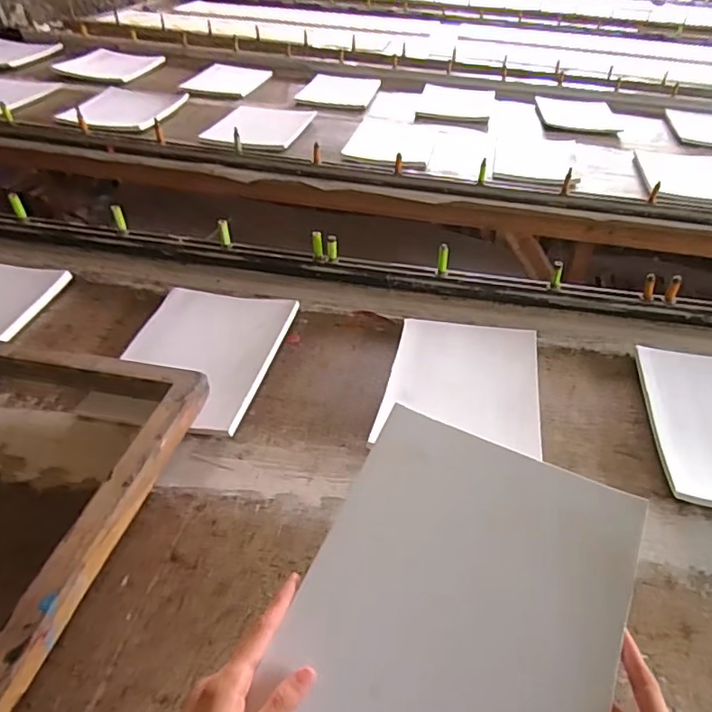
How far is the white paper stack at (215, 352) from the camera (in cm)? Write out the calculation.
Edge pixels: (266, 299), (195, 433)
Actual size ≈ 21.2 cm
Size in the image = √((266 − 195)² + (433 − 299)²) = 152 px
Focal length ≈ 550 px
Distance = focal length × actual size ÷ size in the image = 550 × 21.2 ÷ 152 = 76.7 cm
